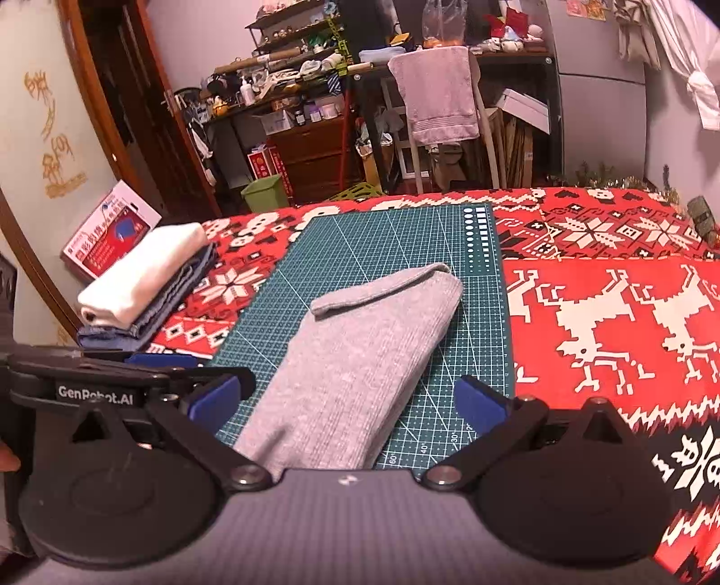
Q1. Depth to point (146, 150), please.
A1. 2.330 meters

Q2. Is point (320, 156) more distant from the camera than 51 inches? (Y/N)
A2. Y

